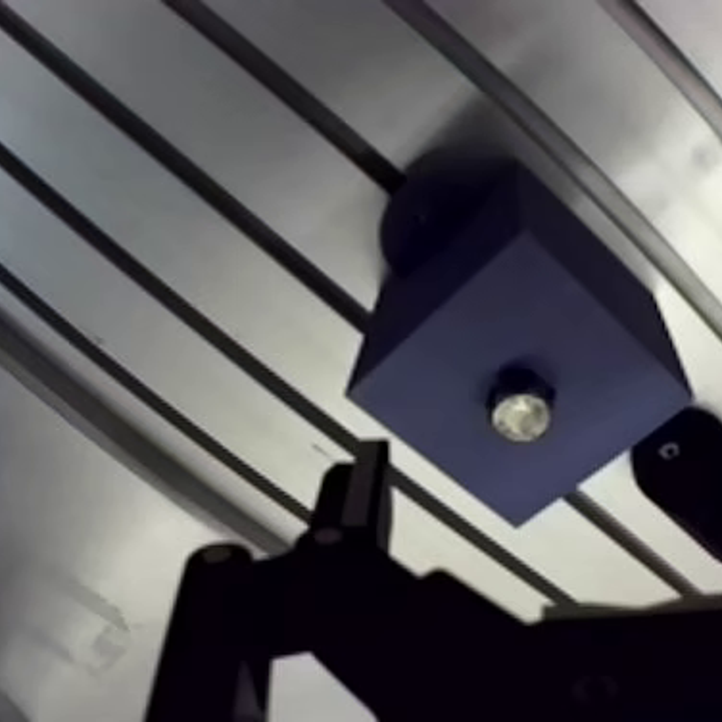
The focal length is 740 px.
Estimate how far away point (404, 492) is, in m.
0.332
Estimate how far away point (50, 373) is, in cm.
30.7
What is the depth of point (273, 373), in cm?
30.8
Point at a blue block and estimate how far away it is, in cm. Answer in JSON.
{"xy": [525, 300], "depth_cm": 19.8}
